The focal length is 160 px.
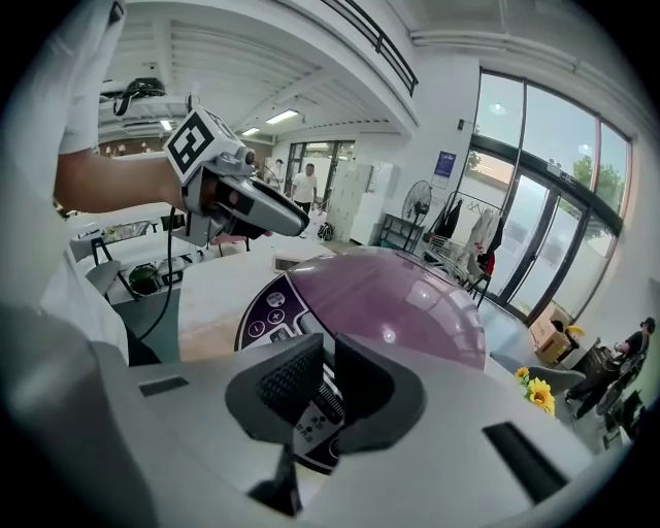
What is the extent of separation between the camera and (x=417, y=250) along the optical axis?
2.830 m

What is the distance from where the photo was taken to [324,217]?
435.1cm

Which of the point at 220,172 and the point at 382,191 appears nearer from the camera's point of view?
the point at 220,172

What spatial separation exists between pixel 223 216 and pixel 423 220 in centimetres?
309.4

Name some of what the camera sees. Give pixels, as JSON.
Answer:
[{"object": "control panel", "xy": [269, 310]}]

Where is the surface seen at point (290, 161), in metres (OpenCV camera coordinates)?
(-1.569, -3.738, 5.213)

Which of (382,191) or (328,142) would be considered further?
(328,142)

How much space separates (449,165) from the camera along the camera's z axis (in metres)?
2.100

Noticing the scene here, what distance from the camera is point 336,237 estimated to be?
3.752 metres

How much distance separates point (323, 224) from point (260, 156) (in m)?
4.308

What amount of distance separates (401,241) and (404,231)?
0.220m

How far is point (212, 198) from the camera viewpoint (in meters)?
0.143

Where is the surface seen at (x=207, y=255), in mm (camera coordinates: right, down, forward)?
(-2020, -77, 2142)

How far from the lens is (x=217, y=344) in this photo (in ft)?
0.841

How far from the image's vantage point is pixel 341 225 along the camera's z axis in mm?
3578

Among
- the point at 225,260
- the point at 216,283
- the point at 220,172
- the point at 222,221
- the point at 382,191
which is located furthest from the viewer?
the point at 382,191

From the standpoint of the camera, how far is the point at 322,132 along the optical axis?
386.5 cm

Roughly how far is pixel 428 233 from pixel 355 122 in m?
3.123
